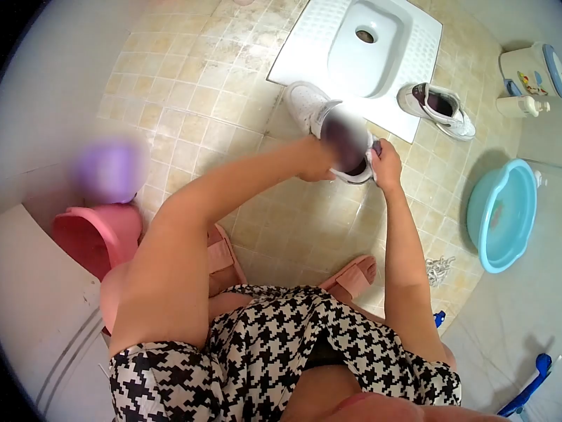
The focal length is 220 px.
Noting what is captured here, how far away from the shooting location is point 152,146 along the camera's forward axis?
50.0 cm

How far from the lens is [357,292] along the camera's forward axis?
560mm

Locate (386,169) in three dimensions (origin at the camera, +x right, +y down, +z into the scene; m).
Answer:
(0.212, -0.085, 0.394)

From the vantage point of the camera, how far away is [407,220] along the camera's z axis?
0.35 metres

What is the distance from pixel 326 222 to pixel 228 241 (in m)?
0.27

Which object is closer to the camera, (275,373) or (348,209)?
(275,373)

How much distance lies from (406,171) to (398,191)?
0.20 m

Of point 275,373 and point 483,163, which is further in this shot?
point 483,163

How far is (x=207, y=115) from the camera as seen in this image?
48.8 centimetres

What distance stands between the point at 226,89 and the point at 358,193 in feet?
1.44

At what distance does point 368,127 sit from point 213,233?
48.3 centimetres

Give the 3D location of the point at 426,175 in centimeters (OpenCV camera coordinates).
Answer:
(42.0, -10.7, 51.8)

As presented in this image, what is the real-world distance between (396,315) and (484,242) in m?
0.44

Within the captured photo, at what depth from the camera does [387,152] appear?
15.72 inches

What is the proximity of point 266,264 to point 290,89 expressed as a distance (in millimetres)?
456

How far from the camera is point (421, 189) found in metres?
0.53

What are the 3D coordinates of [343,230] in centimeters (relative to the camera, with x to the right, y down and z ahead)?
(17.0, 5.4, 56.7)

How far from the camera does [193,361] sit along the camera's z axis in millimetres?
124

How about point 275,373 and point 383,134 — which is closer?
point 275,373

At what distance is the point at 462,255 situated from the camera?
57.9 centimetres

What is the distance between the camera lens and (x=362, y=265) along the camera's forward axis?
55.0cm
